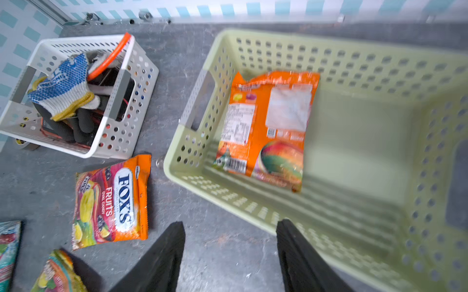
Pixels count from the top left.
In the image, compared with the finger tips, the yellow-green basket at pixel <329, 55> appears higher.
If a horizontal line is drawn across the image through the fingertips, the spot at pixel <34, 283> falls below it.
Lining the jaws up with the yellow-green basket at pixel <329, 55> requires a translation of 4.9 inches right and 3.4 inches up.
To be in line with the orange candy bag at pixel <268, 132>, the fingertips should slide 2.1 inches right.
